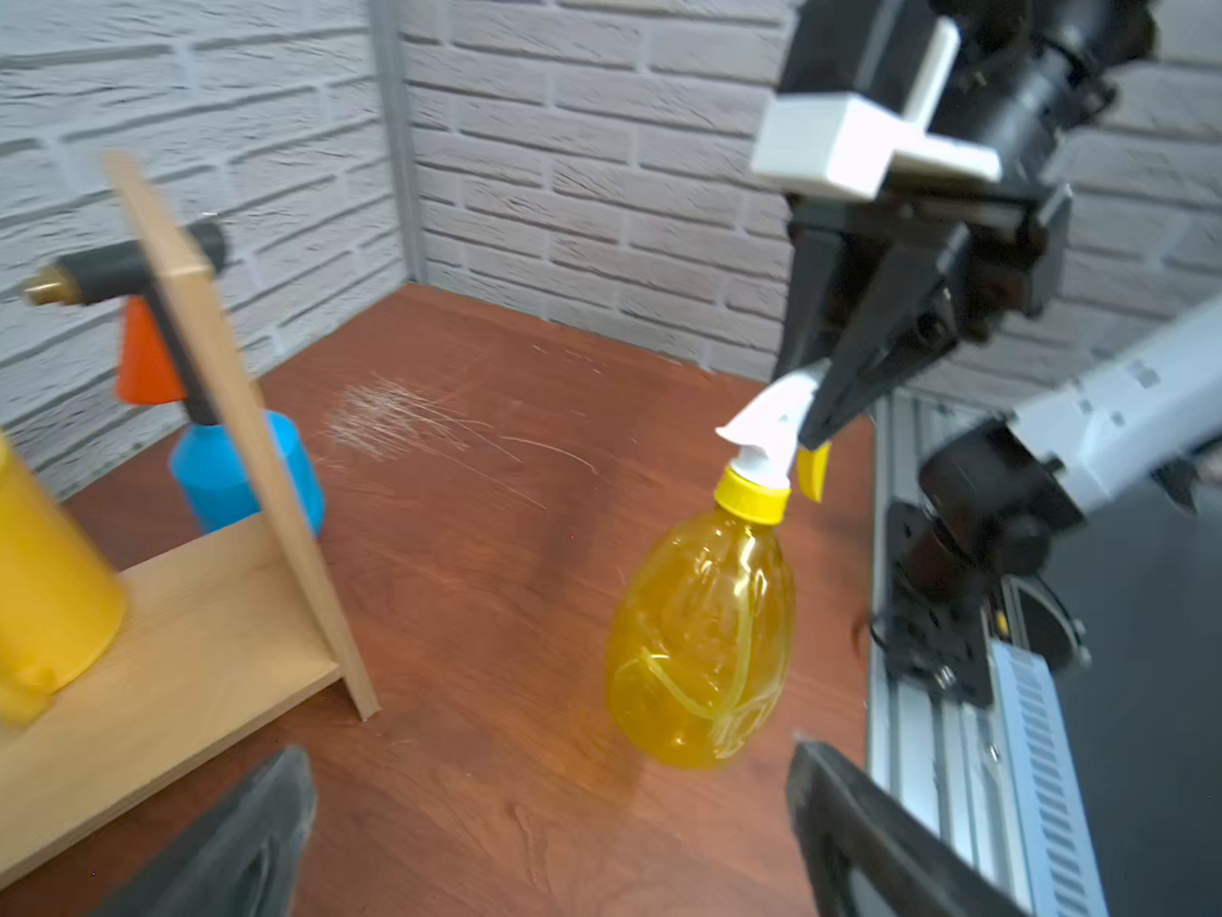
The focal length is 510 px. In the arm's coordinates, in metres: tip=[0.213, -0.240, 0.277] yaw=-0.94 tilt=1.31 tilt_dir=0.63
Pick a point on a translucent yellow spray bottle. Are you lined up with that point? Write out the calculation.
Translucent yellow spray bottle: pixel (705, 616)
Spot straight below the gripper: below the image
Gap right in the image ≈ 0.071 m
Gap up in the image ≈ 0.097 m
Image right, in the arm's axes = (cos(yaw), sin(yaw)) = (cos(-0.94), sin(-0.94)) = (0.590, -0.808)
Image up, in the arm's axes = (-sin(yaw), cos(yaw)) = (0.808, 0.590)
Move = gap right · image right + gap up · image up = 0.071 · (0.590, -0.808) + 0.097 · (0.808, 0.590) = (0.120, 0.000) m
Goal = tip + move = (0.213, -0.240) + (0.120, 0.000) = (0.333, -0.240) m
Length of the move = √(0.120² + 0.000²) = 0.120 m
Lined up (within 0.02 m)? 0.120 ≥ 0.02, so no
